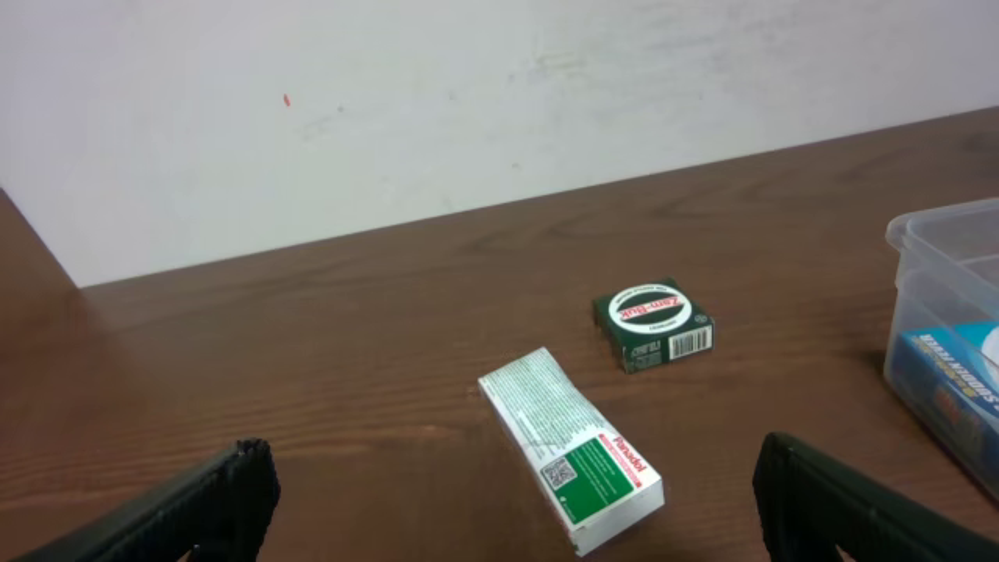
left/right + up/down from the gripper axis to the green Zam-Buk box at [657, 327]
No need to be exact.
103 mm to the right; 102 mm down
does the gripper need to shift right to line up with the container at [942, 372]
yep
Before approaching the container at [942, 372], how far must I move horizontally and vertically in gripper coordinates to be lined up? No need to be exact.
215 mm to the right; 75 mm down
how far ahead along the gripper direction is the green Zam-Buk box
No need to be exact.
approx. 217 mm
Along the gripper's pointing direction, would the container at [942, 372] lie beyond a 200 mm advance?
nope
